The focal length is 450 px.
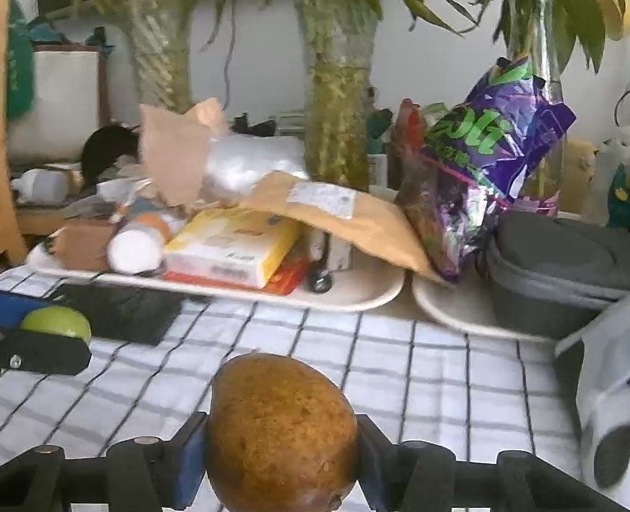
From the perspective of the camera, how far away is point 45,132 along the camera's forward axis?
34.10 inches

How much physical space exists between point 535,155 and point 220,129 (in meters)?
0.390

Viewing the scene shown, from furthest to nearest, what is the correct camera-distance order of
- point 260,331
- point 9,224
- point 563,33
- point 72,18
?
1. point 72,18
2. point 9,224
3. point 563,33
4. point 260,331

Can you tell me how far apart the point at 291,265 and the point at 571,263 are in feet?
0.863

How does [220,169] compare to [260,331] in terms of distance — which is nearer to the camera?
[260,331]

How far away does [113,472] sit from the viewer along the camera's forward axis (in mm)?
73

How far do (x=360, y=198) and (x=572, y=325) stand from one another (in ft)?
0.774

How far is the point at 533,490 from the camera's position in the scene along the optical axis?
72 millimetres

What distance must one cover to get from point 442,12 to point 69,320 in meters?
0.942

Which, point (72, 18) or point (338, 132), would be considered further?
point (72, 18)

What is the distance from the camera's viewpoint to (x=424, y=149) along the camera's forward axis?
0.429 metres

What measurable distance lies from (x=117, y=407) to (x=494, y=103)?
398mm

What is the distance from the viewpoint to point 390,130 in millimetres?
800

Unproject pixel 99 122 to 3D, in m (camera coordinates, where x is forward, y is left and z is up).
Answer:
(0.956, 0.494, 0.327)

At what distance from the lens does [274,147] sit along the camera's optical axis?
547mm

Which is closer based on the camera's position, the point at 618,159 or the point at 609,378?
the point at 609,378

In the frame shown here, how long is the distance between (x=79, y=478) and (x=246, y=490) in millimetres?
42

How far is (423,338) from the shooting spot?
365 millimetres

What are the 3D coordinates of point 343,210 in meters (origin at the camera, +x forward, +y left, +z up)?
(0.410, -0.025, 0.041)

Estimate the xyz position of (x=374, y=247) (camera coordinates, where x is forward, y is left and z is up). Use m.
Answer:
(0.384, -0.050, 0.008)

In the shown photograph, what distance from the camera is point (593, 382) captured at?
26.4 cm

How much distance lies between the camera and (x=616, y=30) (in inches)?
27.29

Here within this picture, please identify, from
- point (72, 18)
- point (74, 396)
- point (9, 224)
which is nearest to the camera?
point (74, 396)
